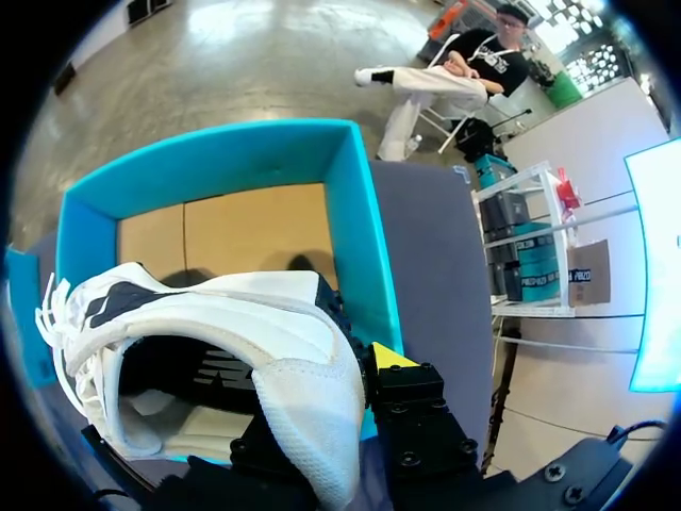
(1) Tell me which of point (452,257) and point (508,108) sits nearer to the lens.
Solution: point (452,257)
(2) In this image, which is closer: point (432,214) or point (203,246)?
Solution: point (203,246)
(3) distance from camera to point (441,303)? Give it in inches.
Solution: 14.3 in
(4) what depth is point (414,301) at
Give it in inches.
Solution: 13.7 in
